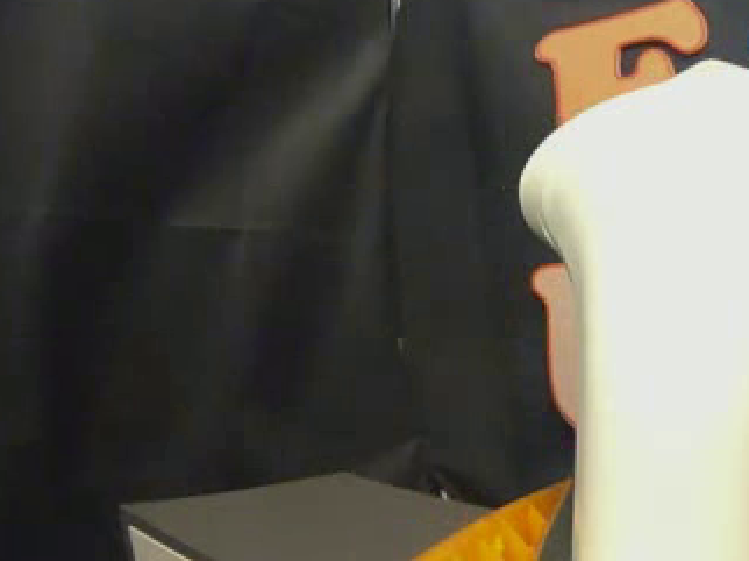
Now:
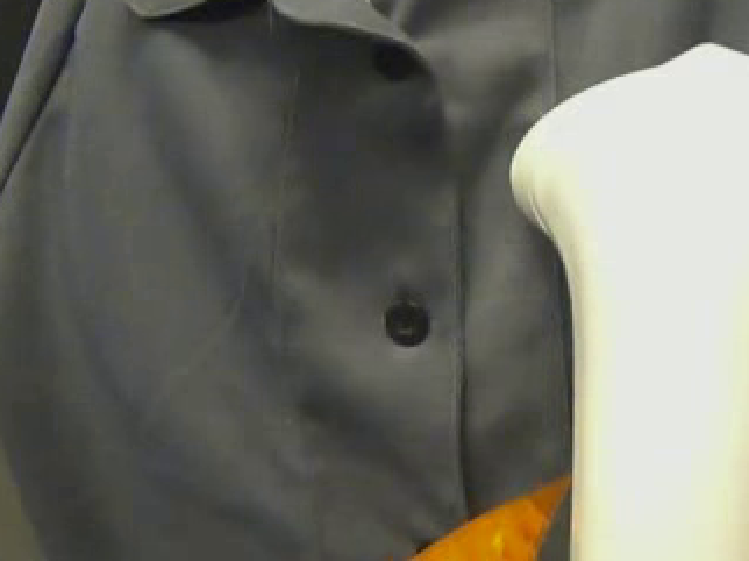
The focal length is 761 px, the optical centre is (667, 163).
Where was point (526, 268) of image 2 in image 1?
out of view
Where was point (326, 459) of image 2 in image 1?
out of view
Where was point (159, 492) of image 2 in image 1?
out of view
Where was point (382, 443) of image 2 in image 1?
out of view
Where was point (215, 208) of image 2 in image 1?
out of view
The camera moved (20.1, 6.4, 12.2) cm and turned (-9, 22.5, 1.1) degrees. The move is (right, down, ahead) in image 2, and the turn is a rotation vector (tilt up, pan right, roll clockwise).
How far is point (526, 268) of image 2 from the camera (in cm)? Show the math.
Same point in image 1: out of view, so can't triangulate
Depth by eye ≈ 23.6 cm
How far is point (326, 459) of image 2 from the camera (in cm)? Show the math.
Same point in image 1: out of view, so can't triangulate
Depth by eye ≈ 22.6 cm
